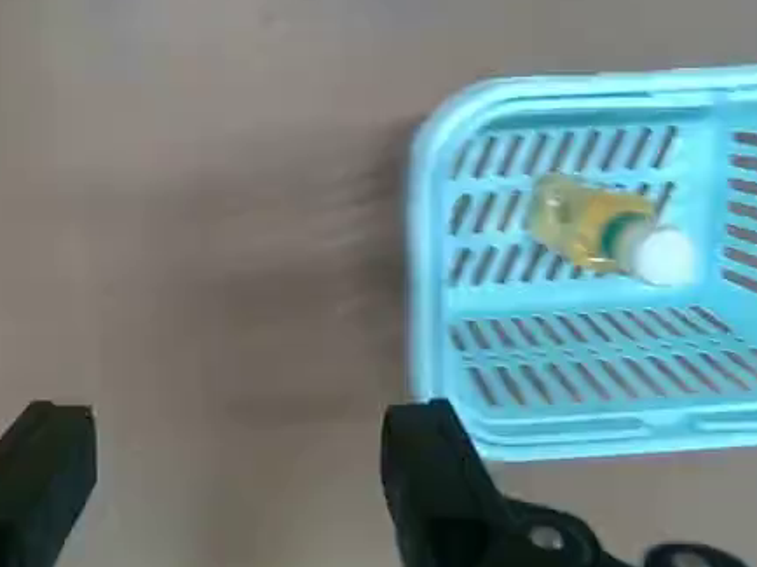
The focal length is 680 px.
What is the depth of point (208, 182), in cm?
55.8
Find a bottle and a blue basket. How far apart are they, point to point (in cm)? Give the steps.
Bottle: at (600, 229), depth: about 46.0 cm
Blue basket: at (557, 360), depth: about 49.7 cm
Offset in the image plane: about 9.9 cm
Depth offset = 49.7 - 46.0 = 3.7 cm
Distance = sqrt(offset in the image plane^2 + depth offset^2) = sqrt(9.9^2 + 3.7^2) = 10.6 cm
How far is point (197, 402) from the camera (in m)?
0.598
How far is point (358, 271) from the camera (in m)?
0.578
